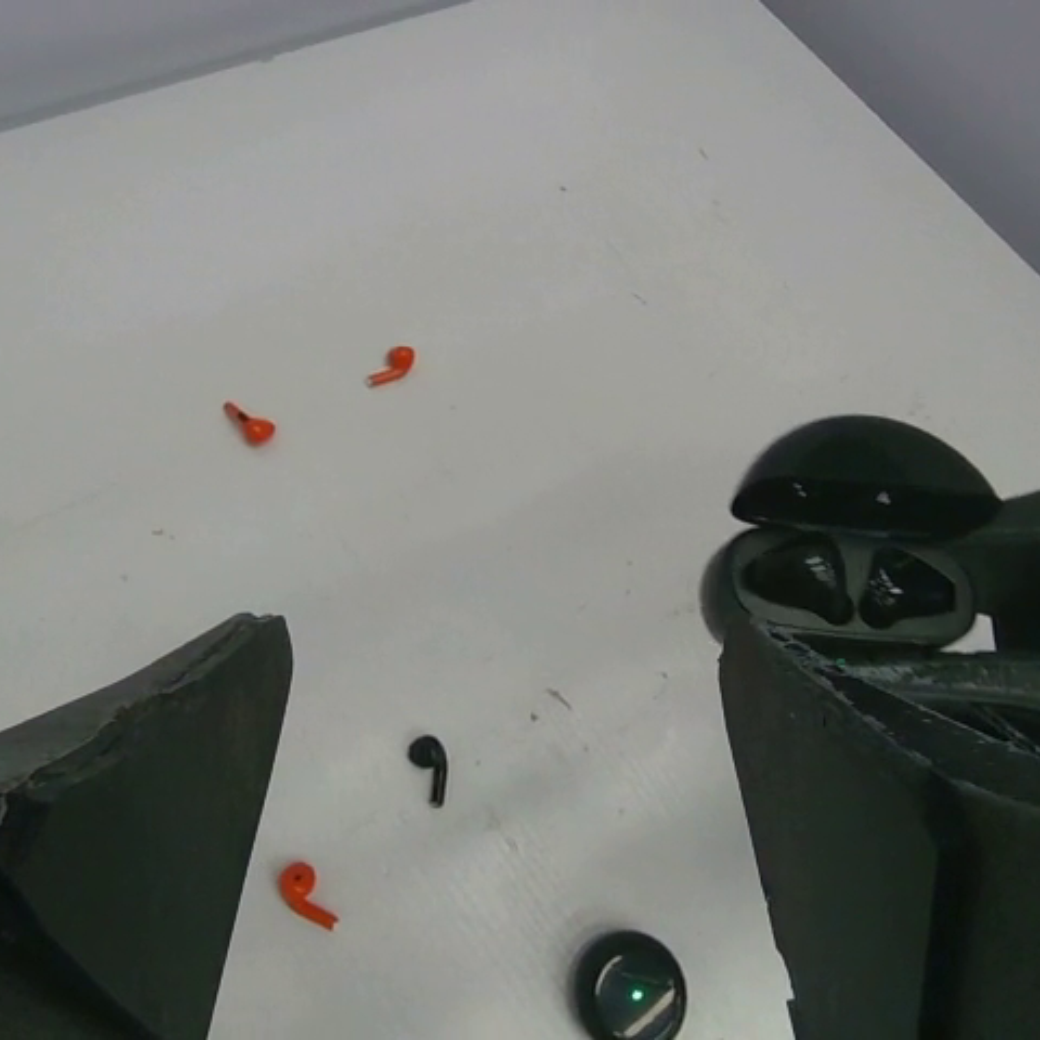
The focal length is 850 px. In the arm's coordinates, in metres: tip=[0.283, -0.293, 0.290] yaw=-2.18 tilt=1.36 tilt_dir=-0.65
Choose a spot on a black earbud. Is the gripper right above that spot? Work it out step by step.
Black earbud: at (427, 752)
Where the gripper would land: (394, 834)
Offset right in the picture ~ 0.013 m
Offset up in the picture ~ 0.036 m
Picture right, in the arm's axes = (cos(yaw), sin(yaw)) = (cos(-2.18), sin(-2.18)) = (-0.572, -0.820)
Picture up, in the arm's axes = (-sin(yaw), cos(yaw)) = (0.820, -0.572)
Move = offset right * picture right + offset up * picture up = 0.013 * (-0.572, -0.820) + 0.036 * (0.820, -0.572) = (0.022, -0.031) m
Target = tip + move = (0.283, -0.293) + (0.022, -0.031) = (0.305, -0.324) m
Distance to move = sqrt(0.022**2 + (-0.031)**2) = 0.038 m
Lined up (within 0.02 m)? 0.038 >= 0.02, so no
